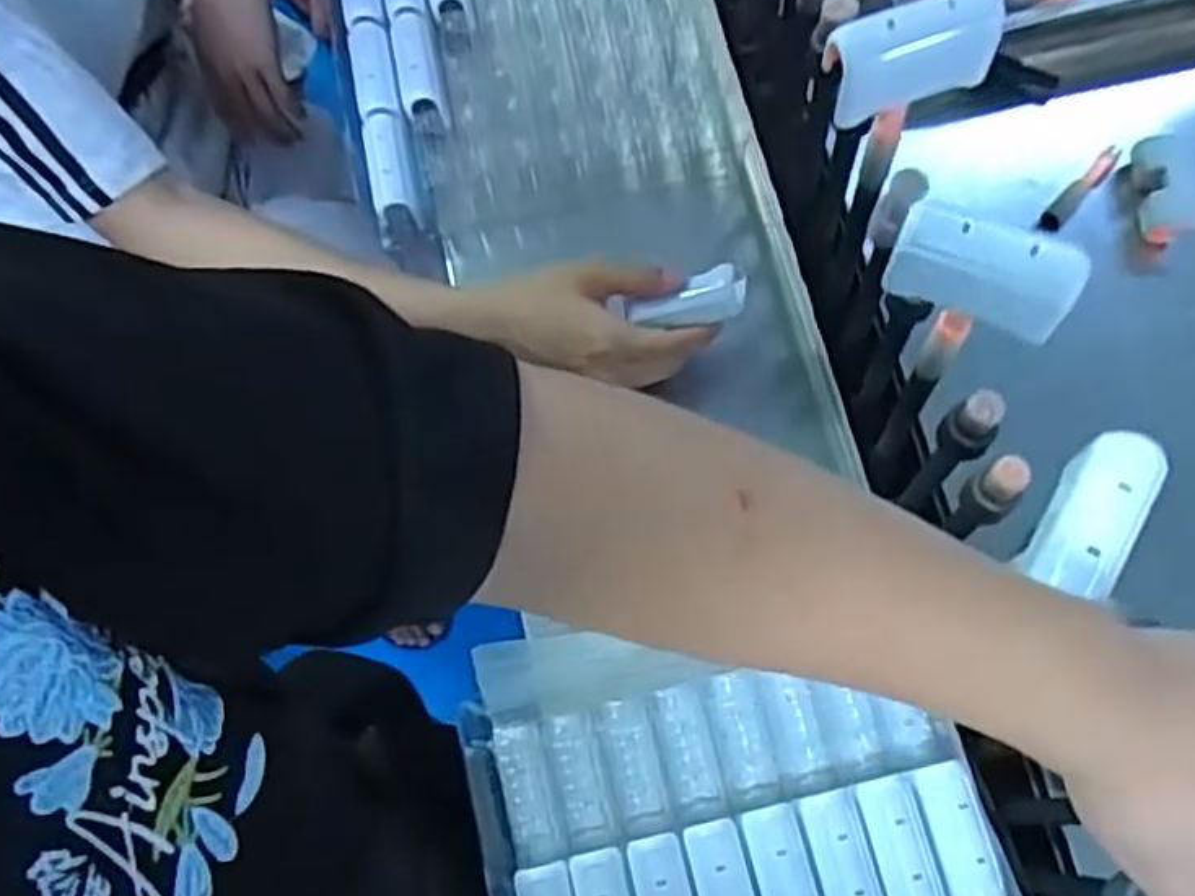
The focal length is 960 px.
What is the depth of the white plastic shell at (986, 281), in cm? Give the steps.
Opposite edges: (896, 238), (1078, 300)
Actual size ~ 8.2 cm
Size in pixels = sqrt((1078 - 896)**2 + (300 - 238)**2) = 192 px
Depth = focal length * actual size / size in pixels = 960 * 8.2 / 192 = 41.0 cm
